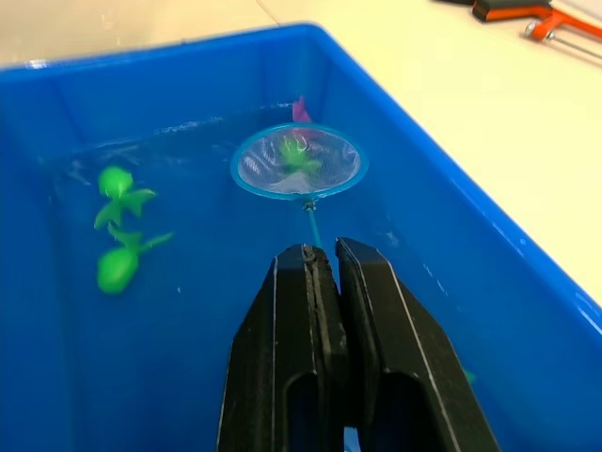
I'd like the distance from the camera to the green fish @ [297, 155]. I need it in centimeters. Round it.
20 centimeters
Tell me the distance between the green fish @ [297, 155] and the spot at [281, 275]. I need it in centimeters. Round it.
14 centimeters
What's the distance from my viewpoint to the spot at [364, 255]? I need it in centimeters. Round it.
8 centimeters
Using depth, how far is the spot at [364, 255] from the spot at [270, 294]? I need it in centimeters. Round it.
2 centimeters
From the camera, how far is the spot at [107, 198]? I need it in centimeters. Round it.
21 centimeters
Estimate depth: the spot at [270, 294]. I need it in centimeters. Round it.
7 centimeters
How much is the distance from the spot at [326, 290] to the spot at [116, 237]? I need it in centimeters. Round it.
16 centimeters
